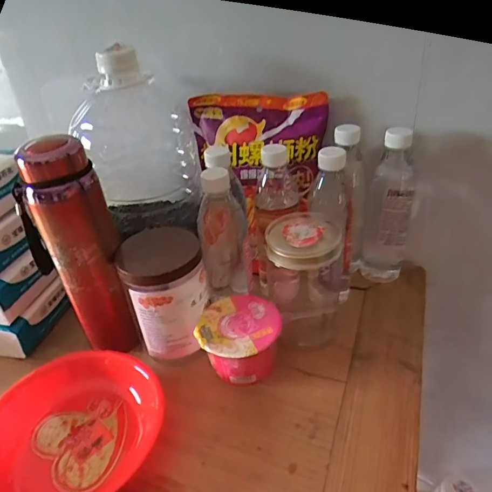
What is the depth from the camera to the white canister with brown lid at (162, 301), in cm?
52.7
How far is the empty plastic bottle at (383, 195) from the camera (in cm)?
59.4
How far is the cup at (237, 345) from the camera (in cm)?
51.8
